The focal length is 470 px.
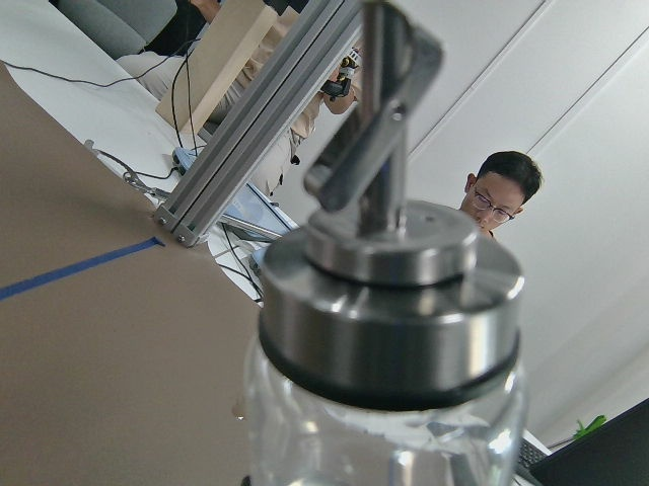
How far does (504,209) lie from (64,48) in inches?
49.92

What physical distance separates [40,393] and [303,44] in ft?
1.352

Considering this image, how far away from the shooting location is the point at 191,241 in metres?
0.590

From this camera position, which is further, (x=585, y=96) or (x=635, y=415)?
(x=585, y=96)

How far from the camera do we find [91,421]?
0.337 metres

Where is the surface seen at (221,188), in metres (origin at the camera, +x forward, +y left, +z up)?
(0.568, 0.126, 0.064)

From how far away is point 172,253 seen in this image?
569mm

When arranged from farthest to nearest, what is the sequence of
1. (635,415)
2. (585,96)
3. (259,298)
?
(585,96)
(259,298)
(635,415)

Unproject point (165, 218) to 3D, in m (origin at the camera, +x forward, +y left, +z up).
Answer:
(0.590, 0.201, 0.029)

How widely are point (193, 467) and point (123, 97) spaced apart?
1040 mm

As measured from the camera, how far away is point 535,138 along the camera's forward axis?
2.244 metres

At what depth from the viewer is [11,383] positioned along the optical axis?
0.319 m

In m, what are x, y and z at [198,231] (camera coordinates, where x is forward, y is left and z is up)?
(0.587, 0.159, 0.013)

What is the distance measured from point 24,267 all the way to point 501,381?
0.389m

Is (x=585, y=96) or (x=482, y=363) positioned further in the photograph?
(x=585, y=96)

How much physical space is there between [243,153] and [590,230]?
7.221ft

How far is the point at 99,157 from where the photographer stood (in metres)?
0.848

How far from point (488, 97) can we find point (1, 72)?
2089 millimetres

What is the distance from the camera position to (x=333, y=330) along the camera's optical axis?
0.205 meters

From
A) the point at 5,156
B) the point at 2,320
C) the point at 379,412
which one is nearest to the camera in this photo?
the point at 379,412

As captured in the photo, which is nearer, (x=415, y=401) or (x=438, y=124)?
(x=415, y=401)

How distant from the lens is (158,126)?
46.34 inches

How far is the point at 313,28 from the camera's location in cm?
50.8
